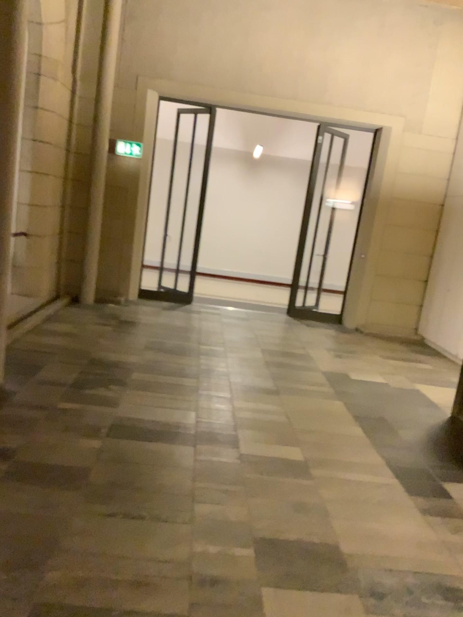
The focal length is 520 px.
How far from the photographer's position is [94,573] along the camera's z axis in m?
2.18

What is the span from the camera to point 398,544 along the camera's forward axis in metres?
2.71

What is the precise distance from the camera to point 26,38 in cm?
372

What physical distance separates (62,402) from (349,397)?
2.58 metres

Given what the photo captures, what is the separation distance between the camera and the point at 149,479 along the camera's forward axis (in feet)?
9.71

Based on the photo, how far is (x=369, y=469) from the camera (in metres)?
3.51

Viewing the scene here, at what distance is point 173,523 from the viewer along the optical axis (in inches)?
103

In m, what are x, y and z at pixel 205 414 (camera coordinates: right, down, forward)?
(-0.20, 0.87, 4.00)

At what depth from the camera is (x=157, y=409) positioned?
3.95m

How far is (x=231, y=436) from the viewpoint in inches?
145

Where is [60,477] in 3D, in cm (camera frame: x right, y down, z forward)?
(-94, 97, 285)

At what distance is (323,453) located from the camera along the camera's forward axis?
365 centimetres

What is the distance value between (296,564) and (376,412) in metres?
2.38

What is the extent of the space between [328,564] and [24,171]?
3412 mm

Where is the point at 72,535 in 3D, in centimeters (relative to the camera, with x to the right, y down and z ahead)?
(-73, 108, 240)

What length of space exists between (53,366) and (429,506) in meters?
3.16

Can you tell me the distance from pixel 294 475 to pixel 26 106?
3296 mm
